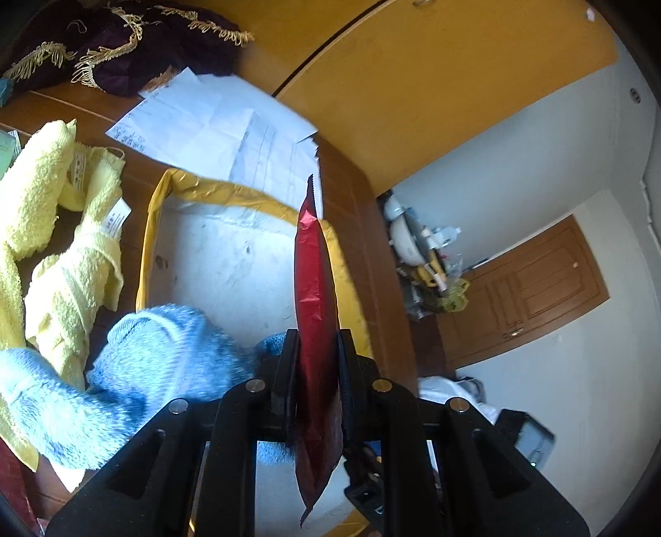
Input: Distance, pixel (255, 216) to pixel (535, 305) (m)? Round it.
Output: Around 2.88 m.
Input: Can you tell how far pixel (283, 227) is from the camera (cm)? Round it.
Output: Pixel (283, 227) sits about 26 cm away.
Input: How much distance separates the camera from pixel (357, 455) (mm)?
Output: Looks like 122 mm.
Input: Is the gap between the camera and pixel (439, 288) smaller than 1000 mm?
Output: Nope.
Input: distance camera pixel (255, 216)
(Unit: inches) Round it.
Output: 9 in from the camera.
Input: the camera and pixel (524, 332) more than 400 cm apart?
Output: Nope.
